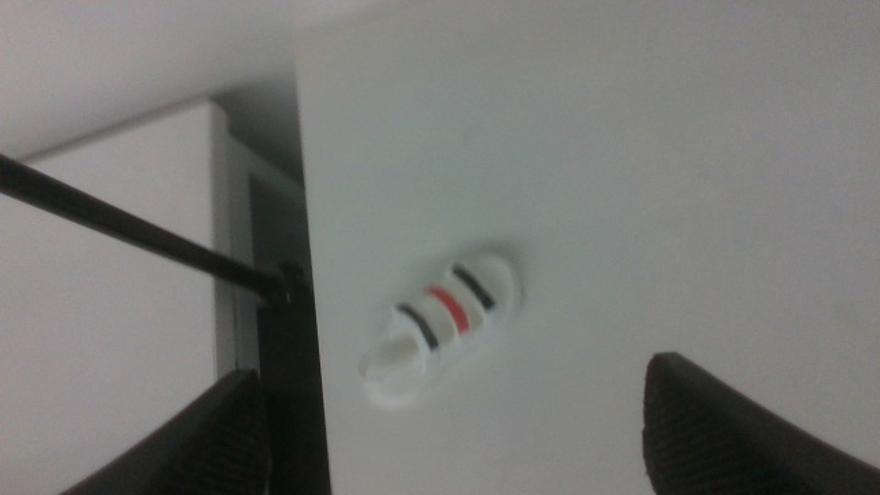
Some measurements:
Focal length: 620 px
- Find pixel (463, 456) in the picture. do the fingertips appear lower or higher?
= higher
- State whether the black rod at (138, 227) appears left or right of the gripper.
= left
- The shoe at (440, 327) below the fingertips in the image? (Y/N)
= N
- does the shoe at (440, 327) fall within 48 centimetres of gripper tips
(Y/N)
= Y
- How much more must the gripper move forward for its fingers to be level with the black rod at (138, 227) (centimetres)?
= 27.5
